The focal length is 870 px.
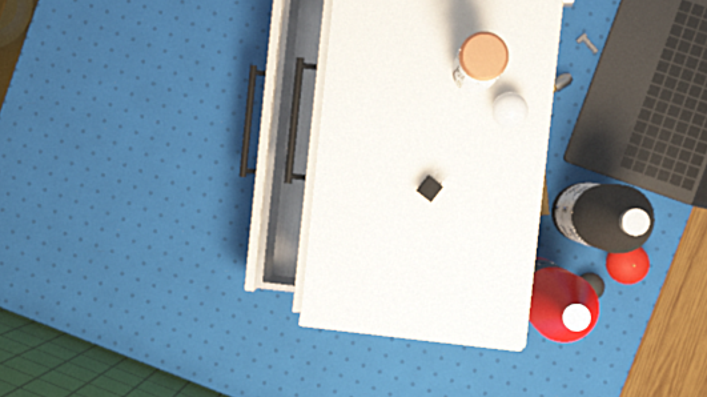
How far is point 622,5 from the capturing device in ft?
4.324

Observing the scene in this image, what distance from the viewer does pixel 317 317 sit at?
1075mm

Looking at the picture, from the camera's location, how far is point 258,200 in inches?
48.29

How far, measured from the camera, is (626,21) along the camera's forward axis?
1.318 meters

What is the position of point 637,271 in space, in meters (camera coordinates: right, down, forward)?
(0.412, 0.106, 1.281)

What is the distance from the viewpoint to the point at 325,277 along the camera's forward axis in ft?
3.523

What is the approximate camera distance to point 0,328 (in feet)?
4.361

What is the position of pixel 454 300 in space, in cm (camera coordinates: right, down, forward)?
(12.3, 12.4, 106.6)

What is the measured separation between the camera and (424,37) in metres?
1.062

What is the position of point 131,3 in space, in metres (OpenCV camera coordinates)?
(-0.350, -0.307, 1.367)

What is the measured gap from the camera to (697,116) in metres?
1.315

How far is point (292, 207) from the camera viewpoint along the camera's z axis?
1349 millimetres

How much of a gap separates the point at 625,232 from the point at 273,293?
1.838 feet
